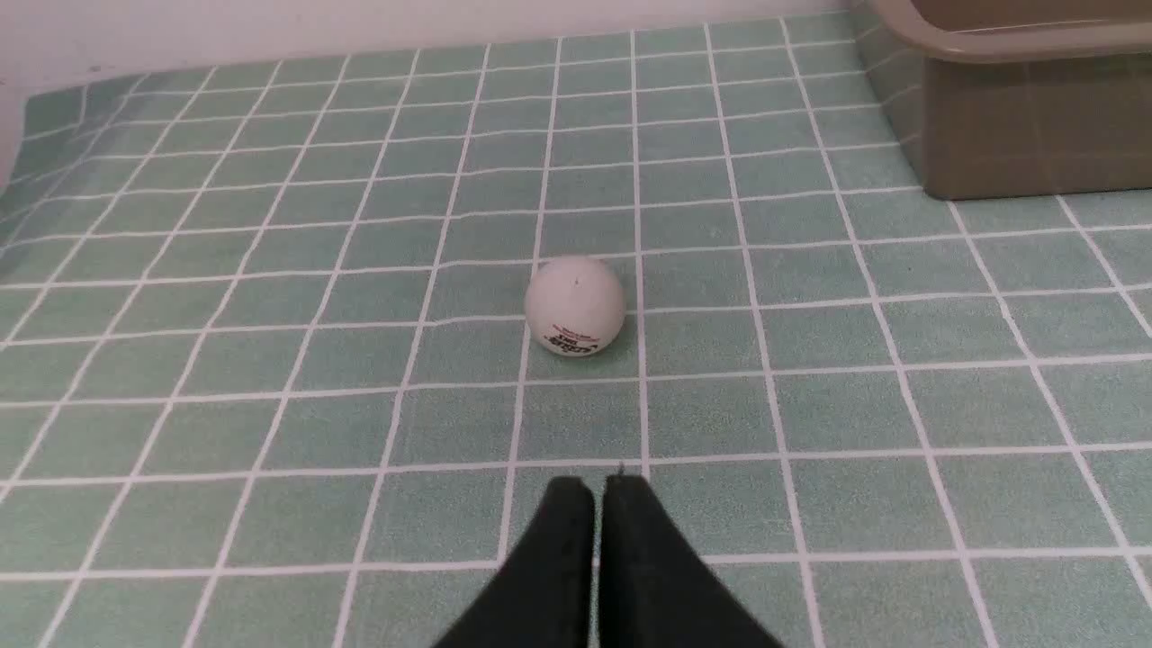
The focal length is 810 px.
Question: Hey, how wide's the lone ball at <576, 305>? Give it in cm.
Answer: 4.0 cm

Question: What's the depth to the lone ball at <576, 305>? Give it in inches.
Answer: 12.2 in

